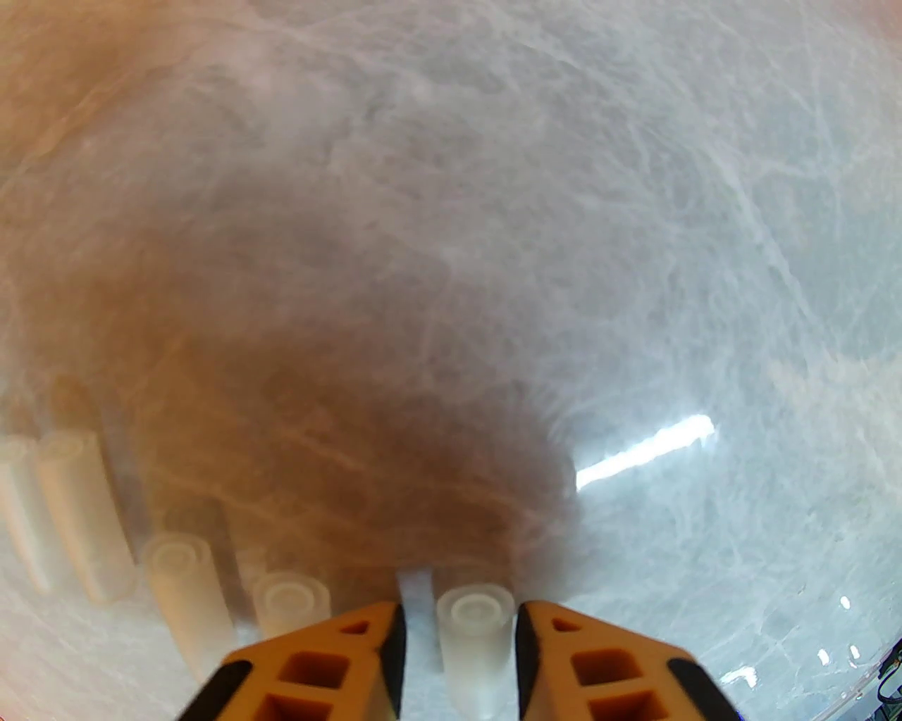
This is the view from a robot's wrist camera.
Should a rope on the round translucent pen cap seen at [289, 602] be pulled rightwards to centre it in the frame? yes
Using pixel coordinates with the origin at the top-left corner, does the pale translucent cap seen at [67, 462] have a smaller x value than the round translucent pen cap seen at [289, 602]? yes
Does the left side of the frame lie nearer to the pale translucent cap seen at [67, 462] than the right side does? yes
Which of the round translucent pen cap seen at [289, 602] or the pale translucent cap seen at [67, 462] sits with a smaller gap to the image's lower border? the round translucent pen cap
